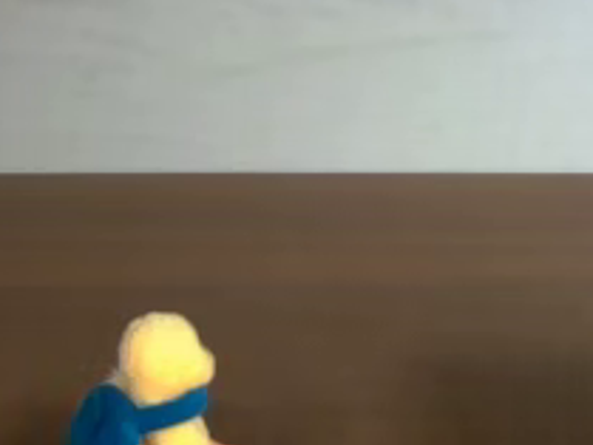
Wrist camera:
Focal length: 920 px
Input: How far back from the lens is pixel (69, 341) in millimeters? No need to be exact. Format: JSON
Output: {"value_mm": 436}
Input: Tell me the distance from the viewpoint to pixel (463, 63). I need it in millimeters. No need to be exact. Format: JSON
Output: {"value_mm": 610}
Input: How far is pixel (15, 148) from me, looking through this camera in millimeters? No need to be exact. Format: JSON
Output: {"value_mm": 613}
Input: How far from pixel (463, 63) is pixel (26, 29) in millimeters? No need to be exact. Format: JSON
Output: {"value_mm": 276}
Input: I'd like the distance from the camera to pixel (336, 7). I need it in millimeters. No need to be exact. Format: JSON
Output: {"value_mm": 587}
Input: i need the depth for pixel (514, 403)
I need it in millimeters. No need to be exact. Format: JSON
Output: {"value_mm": 405}
